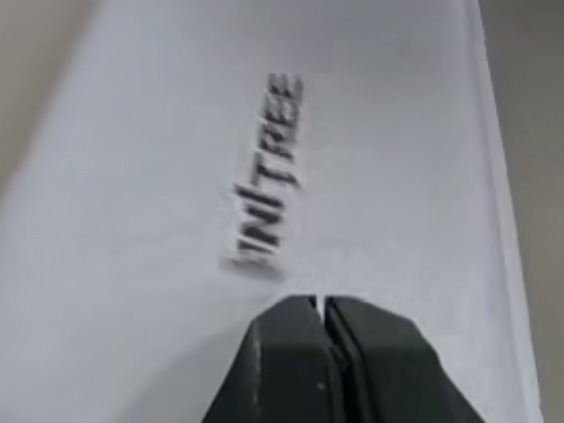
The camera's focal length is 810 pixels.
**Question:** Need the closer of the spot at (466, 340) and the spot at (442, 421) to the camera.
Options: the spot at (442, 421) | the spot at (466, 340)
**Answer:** the spot at (442, 421)

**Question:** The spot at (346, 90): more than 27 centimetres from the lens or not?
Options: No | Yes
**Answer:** No

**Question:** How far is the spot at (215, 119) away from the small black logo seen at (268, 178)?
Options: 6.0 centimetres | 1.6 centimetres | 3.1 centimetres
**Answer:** 1.6 centimetres

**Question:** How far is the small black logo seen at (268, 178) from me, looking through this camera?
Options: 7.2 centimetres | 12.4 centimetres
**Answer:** 12.4 centimetres

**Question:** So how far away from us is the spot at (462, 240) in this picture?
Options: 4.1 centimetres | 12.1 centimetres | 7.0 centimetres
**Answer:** 12.1 centimetres

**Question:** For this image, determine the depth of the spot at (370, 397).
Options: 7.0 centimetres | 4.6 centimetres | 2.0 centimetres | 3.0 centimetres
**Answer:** 7.0 centimetres

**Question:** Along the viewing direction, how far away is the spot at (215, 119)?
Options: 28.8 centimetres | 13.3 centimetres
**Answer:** 13.3 centimetres

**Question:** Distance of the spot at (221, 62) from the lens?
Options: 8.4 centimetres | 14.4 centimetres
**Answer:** 14.4 centimetres

